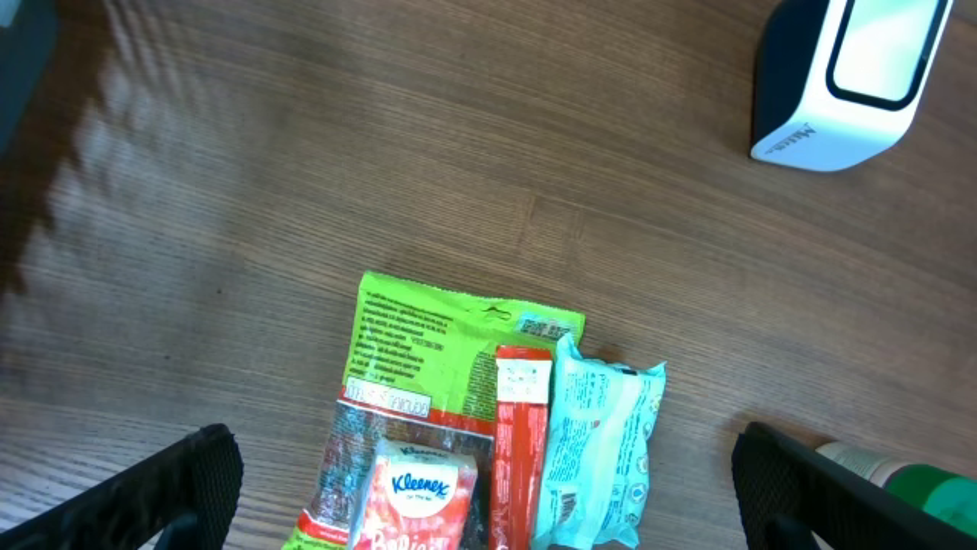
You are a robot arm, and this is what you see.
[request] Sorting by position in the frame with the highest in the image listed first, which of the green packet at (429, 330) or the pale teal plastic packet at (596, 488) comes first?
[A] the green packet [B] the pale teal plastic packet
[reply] [A]
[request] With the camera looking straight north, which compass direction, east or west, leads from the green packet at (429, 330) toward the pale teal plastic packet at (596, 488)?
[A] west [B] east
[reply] [B]
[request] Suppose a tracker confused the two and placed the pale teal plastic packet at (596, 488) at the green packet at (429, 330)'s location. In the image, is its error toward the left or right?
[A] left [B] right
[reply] [A]
